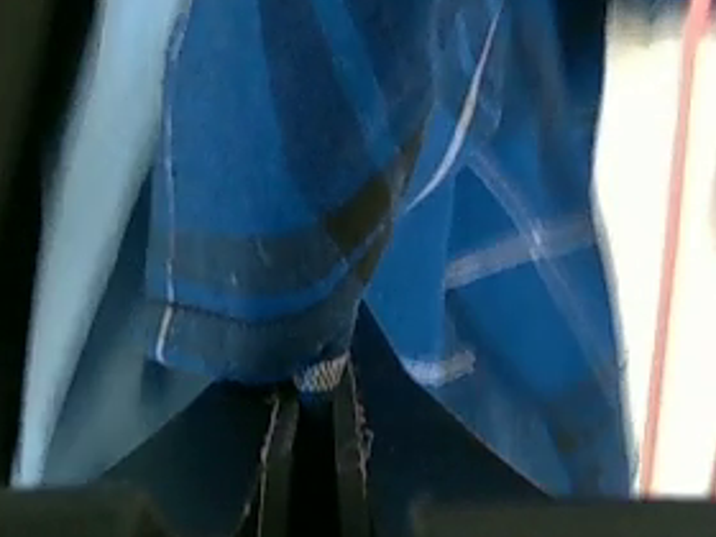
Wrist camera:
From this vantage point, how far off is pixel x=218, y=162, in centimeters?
9.9 cm.
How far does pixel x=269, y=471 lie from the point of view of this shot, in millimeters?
82 mm.
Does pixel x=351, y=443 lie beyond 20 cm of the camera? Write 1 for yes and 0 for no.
0
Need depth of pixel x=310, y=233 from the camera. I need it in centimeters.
9.8 cm.
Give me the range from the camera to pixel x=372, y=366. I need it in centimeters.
10.9 cm.
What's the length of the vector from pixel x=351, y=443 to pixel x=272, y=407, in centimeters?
1.1 cm.
